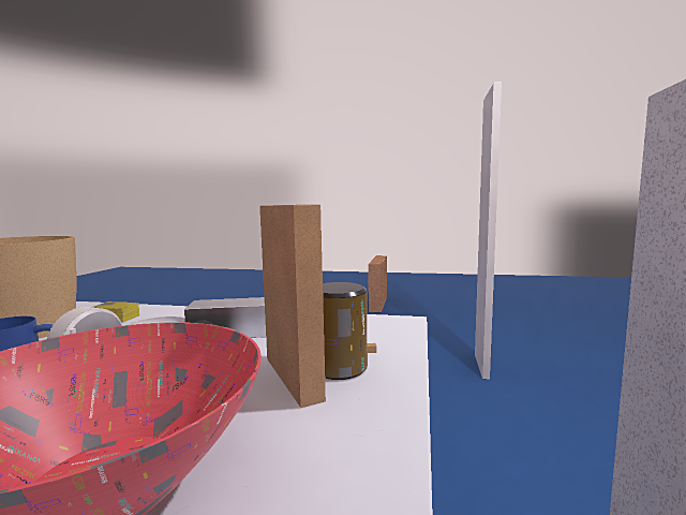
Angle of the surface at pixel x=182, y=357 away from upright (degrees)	35
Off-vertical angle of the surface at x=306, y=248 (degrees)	0
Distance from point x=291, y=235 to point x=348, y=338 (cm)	15.2
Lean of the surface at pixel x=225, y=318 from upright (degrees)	0
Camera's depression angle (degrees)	8
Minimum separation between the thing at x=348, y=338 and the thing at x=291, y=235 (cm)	1.3
